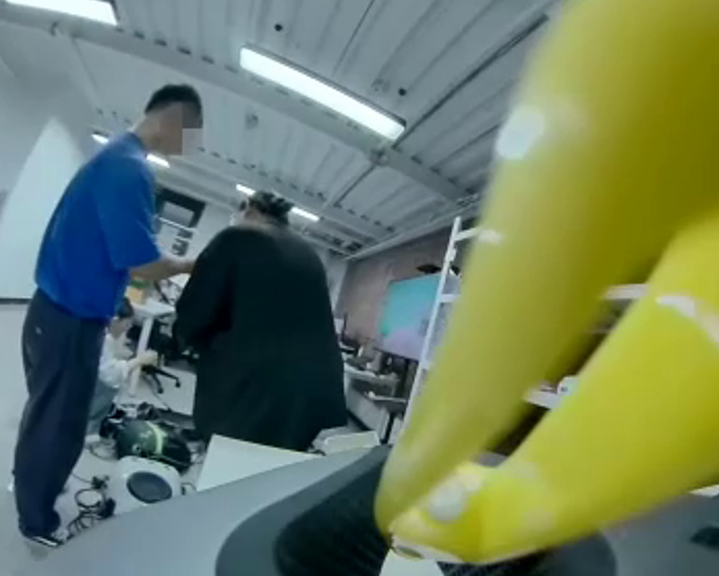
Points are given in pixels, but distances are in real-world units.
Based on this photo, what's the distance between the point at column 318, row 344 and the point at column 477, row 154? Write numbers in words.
Two hundred forty-two centimetres.
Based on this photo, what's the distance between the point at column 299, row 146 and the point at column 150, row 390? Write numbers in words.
Two hundred ninety-one centimetres.
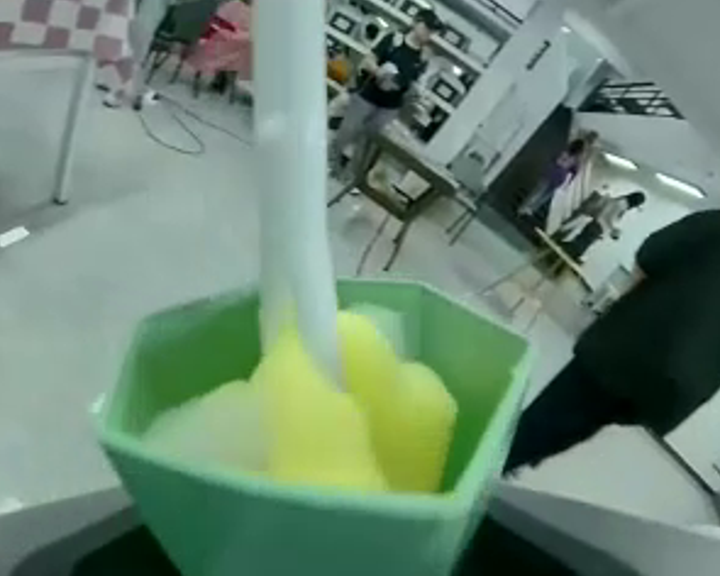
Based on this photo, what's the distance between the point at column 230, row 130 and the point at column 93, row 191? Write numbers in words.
One hundred sixty-two centimetres.
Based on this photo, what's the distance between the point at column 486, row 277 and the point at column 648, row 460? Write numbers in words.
Two hundred thirty-four centimetres.
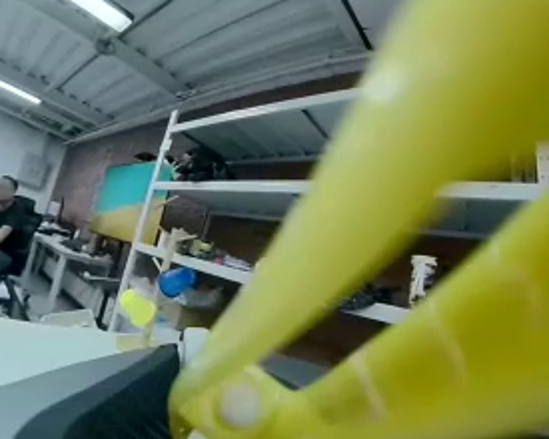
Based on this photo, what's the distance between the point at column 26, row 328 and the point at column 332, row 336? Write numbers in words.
One hundred fifty-one centimetres.
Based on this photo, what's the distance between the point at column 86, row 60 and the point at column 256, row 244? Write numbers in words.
Two hundred eighty-five centimetres.
